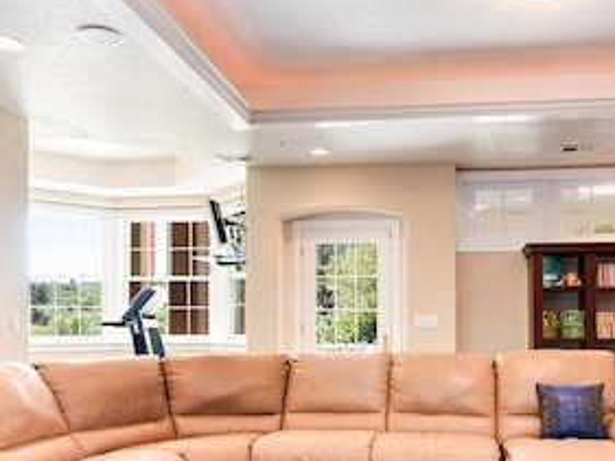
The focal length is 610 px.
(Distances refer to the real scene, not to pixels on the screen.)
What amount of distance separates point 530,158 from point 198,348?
4157mm

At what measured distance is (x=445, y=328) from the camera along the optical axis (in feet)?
17.4

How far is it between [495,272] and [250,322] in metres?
2.30

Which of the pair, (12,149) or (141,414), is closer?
(141,414)

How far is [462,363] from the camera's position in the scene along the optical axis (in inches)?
143

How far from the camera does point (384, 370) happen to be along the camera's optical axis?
3748 mm

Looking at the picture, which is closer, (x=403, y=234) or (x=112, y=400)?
(x=112, y=400)

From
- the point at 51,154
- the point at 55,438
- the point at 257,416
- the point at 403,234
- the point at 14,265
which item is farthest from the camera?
the point at 51,154

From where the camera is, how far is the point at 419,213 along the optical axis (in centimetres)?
548

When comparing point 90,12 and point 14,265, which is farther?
point 14,265

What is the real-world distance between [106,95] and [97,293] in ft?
12.0

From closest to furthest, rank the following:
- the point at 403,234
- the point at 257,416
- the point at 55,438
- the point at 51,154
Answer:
the point at 55,438 < the point at 257,416 < the point at 403,234 < the point at 51,154

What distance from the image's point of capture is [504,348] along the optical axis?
5376 millimetres

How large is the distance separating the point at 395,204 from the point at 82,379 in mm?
3106

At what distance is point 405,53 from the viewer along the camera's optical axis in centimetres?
397

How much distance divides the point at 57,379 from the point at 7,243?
5.10 ft

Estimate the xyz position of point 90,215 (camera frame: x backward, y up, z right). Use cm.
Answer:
(-731, 11, -236)

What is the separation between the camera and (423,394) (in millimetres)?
3583

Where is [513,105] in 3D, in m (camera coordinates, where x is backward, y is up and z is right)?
(-4.09, 0.81, 1.38)

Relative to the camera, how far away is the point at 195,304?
7203 mm

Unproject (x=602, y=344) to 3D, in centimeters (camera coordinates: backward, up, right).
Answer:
(-509, -101, 263)

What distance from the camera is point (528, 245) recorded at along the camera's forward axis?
5219mm

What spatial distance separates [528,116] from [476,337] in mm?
2191
